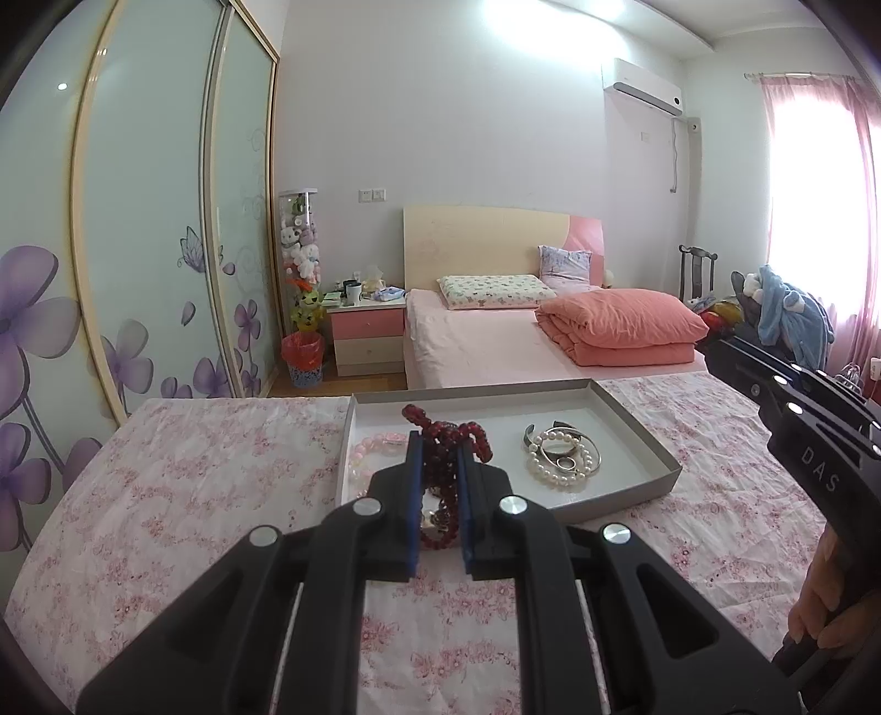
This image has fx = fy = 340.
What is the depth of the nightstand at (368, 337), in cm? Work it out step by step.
Actual size ≈ 46.9 cm
Edge pixels: (366, 299), (371, 374)
Size in pixels = √((371 - 366)² + (374 - 299)²) = 75 px
Distance from the camera = focal length · actual size / size in pixels = 340 · 46.9 / 75 = 212.6 cm
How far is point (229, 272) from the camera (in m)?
1.38
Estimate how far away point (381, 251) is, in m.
2.14
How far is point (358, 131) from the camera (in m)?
1.79
